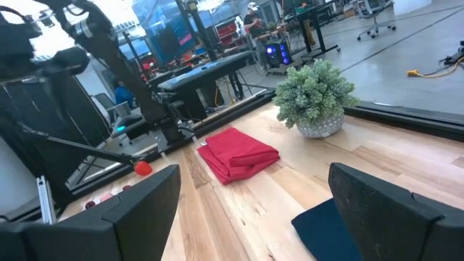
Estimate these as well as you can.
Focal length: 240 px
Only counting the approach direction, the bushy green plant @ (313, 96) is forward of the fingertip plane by 30 centimeters.
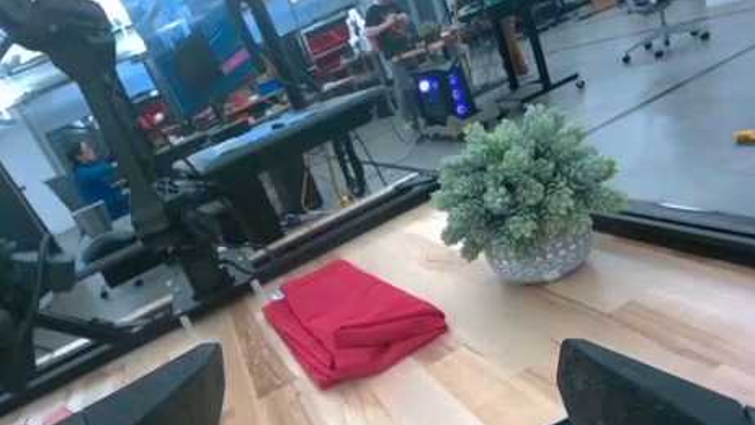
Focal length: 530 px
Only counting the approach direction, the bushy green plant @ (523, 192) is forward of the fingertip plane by 30 centimeters.
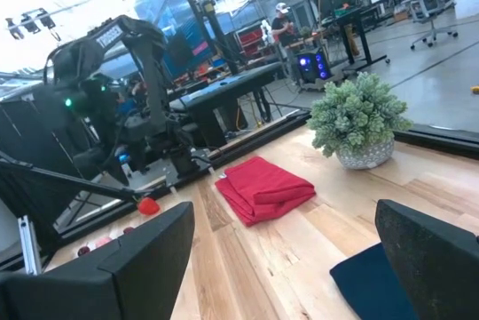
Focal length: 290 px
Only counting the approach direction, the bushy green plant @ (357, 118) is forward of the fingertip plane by 30 centimeters.
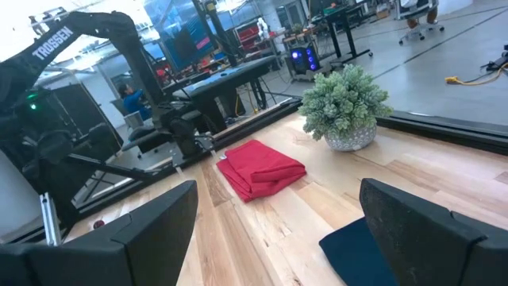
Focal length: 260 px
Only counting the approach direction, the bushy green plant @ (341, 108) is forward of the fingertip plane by 30 centimeters.
